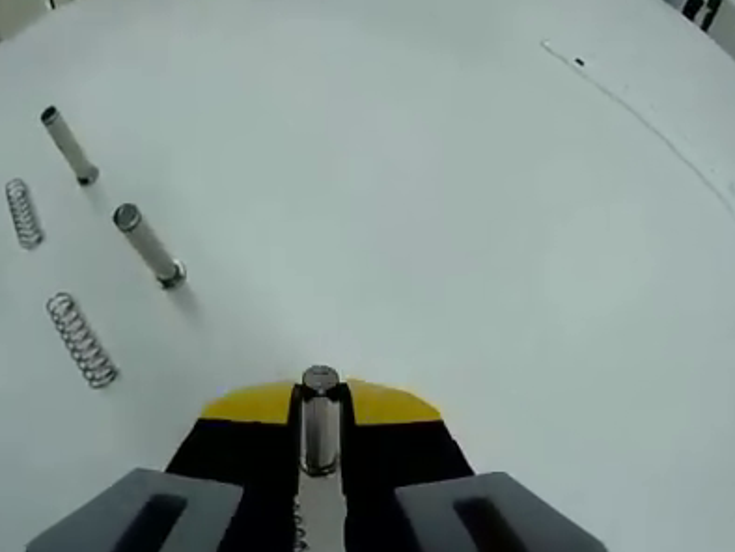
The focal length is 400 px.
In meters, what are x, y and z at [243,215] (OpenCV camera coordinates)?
(-0.066, -0.032, 0.202)

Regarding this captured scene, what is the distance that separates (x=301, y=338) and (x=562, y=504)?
15.8cm

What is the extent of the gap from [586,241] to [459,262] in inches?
3.62

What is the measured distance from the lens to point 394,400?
102 mm

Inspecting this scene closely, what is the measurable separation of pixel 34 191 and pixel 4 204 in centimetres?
2.8

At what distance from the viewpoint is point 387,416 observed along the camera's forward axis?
93mm

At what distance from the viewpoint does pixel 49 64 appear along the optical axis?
24.5 cm

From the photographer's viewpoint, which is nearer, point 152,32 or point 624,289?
point 624,289

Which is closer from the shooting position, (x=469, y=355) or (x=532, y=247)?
(x=469, y=355)

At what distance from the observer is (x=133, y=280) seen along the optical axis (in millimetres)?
179

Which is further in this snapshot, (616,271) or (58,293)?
(616,271)

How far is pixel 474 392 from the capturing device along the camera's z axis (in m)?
0.178

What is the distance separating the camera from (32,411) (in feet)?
0.459

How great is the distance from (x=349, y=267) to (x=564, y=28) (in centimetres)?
39.4

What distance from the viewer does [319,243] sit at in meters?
0.201

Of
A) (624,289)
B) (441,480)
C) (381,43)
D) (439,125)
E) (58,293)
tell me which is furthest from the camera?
(381,43)

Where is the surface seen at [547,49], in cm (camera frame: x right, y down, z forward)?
(19.1, -21.4, 32.1)

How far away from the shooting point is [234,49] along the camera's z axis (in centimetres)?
26.4

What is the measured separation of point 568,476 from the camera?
16.3 cm

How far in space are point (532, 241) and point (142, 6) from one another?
1.390 feet

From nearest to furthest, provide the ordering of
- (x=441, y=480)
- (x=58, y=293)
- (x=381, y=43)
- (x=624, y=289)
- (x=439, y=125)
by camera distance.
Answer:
(x=441, y=480) < (x=58, y=293) < (x=624, y=289) < (x=439, y=125) < (x=381, y=43)

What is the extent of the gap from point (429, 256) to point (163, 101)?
8.28 inches

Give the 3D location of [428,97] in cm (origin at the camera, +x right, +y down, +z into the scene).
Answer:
(4.6, -12.4, 26.0)
